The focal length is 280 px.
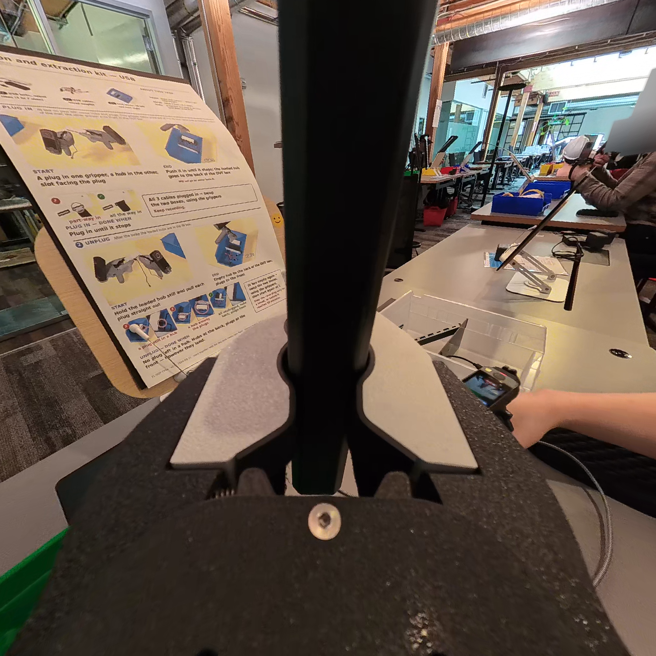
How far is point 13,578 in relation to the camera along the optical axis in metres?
0.230

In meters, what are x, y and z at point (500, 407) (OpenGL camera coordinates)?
(0.181, -0.083, -0.289)

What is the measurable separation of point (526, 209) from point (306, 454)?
217.4cm

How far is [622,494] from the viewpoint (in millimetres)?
353

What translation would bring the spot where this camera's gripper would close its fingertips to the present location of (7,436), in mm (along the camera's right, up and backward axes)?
(-1559, -536, -1194)

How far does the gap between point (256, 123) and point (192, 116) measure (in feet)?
17.632

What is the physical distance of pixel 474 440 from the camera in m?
0.068

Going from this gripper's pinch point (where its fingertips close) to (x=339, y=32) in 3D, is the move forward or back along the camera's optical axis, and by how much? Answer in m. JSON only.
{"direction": "back", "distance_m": 0.104}

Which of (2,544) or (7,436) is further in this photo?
(7,436)

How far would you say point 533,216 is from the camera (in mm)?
1666

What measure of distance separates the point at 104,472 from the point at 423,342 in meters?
0.606

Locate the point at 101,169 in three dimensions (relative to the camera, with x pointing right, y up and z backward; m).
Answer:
(-0.270, 0.188, -0.328)

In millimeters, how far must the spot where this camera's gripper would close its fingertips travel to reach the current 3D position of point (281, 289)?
372

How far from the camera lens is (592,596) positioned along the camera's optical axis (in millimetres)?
44

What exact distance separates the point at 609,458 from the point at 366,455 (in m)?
0.520

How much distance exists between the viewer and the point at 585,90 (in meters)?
4.788

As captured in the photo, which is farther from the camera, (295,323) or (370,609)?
(295,323)

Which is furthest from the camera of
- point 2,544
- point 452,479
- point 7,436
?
point 7,436

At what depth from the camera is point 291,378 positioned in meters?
0.087

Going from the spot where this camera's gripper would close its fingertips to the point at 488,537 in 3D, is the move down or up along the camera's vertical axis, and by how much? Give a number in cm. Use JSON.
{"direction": "down", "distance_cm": 4.5}

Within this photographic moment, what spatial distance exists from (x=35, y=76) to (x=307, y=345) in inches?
20.52

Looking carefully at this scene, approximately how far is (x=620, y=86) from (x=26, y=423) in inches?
328.00

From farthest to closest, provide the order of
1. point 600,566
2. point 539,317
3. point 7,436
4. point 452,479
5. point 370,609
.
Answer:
1. point 7,436
2. point 539,317
3. point 600,566
4. point 452,479
5. point 370,609

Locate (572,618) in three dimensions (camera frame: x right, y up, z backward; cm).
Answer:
(3.7, -4.4, -4.2)

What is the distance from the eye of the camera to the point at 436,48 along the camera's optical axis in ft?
16.011

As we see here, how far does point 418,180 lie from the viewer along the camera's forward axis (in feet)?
5.332

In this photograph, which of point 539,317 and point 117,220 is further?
point 539,317
